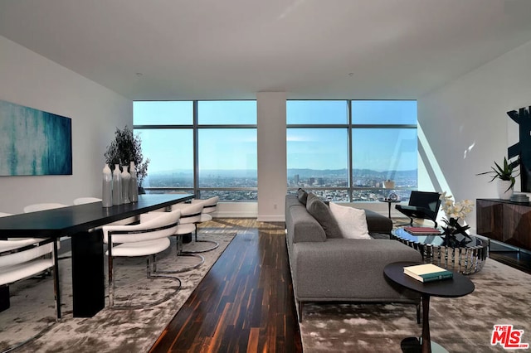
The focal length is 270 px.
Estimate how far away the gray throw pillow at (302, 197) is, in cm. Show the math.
Edge pixels: (302, 188), (302, 204)
Physical size ≈ 21.2 cm
Size in the image = 204 - 188 = 16 px
Distance from the camera = focal length · physical size / size in the image = 270 · 21.2 / 16 = 357.8 cm
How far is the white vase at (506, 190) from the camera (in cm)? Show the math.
Edge pixels: (505, 180), (505, 199)
Physical size ≈ 29.5 cm
Size in the image = 199 - 180 = 19 px
Distance from the camera = focal length · physical size / size in the image = 270 · 29.5 / 19 = 419.2 cm
